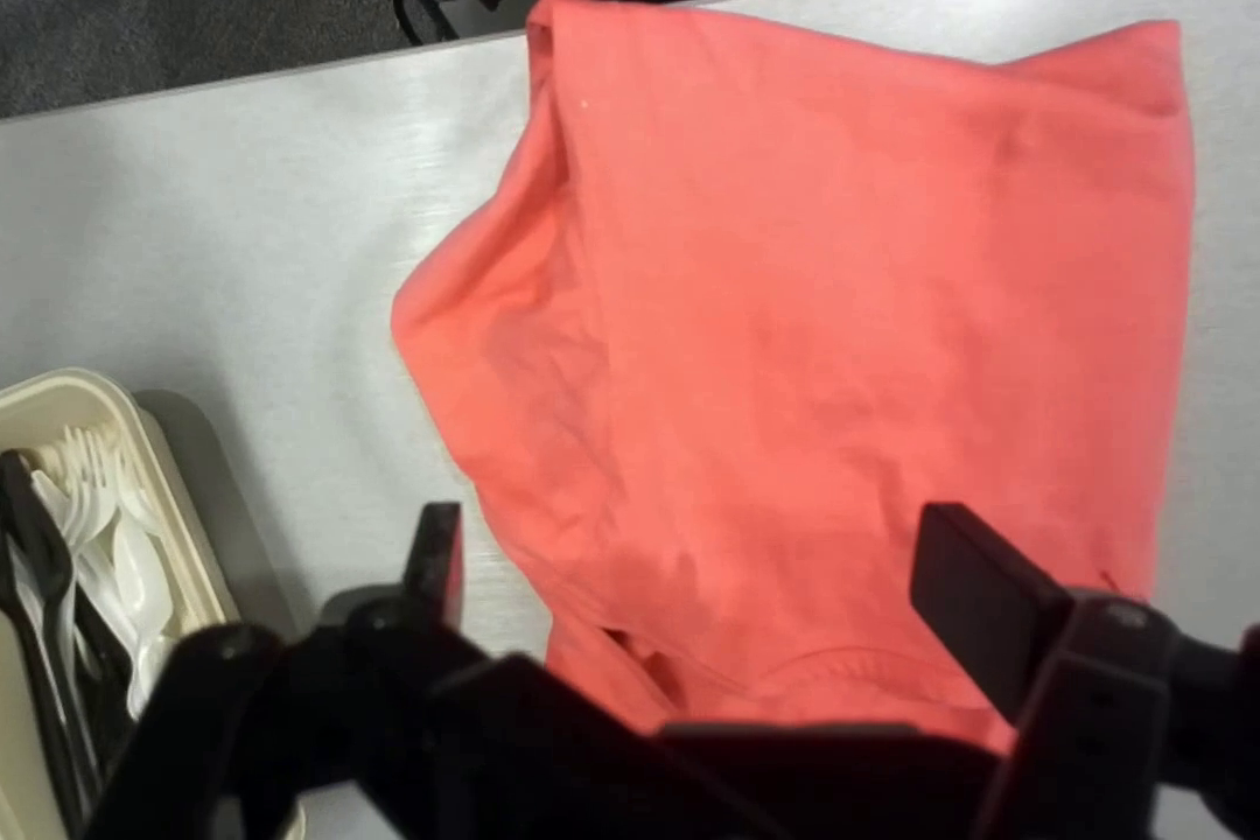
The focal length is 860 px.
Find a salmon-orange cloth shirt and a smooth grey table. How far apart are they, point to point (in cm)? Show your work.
Salmon-orange cloth shirt: at (854, 362), depth ≈ 27.1 cm
Smooth grey table: at (294, 235), depth ≈ 34.3 cm
Difference across the image ≈ 20.4 cm
Depth difference = 34.3 - 27.1 = 7.2 cm
Straight-line distance = √(difference across the image² + depth difference²) = √(20.4² + 7.2²) = 21.6 cm
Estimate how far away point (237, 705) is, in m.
0.097
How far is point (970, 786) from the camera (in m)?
0.087
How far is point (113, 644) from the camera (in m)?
0.393
